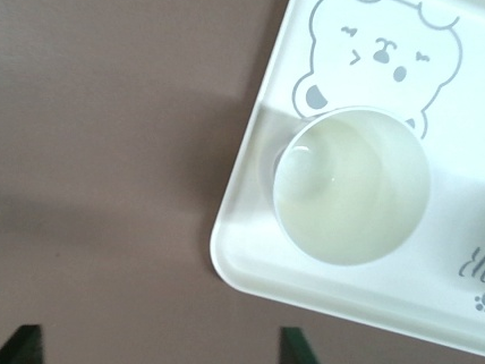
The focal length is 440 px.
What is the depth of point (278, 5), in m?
0.266
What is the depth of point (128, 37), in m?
0.264
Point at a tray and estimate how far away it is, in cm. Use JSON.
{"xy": [382, 32], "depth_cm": 26.9}
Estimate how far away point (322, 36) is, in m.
0.266
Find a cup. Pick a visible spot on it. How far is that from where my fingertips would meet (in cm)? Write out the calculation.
Where the fingertips would meet: at (160, 353), depth ≈ 16.4 cm
Cup: at (351, 183), depth ≈ 28.2 cm
Forward = object depth − fingertip depth = 28.2 − 16.4 = 11.8 cm
Right of the fingertips ≈ 11.6 cm
Down from the fingertips ≈ -6.5 cm
Total distance = √(forward² + right² + down²) = √(11.8² + 11.6² + (-6.5)²) = 17.8 cm
